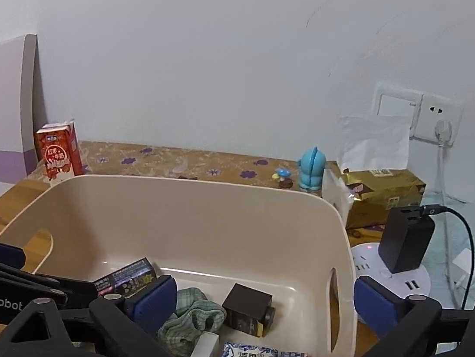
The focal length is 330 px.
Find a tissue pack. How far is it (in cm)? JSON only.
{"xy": [363, 196], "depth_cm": 43.1}
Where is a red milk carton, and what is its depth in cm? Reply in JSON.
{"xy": [56, 139], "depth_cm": 41.2}
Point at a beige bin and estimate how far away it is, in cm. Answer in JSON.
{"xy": [213, 236], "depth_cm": 33.6}
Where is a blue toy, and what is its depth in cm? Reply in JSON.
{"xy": [312, 163], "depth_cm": 51.8}
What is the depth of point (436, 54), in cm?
48.3
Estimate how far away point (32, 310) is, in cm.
7.0
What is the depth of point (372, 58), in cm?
51.2
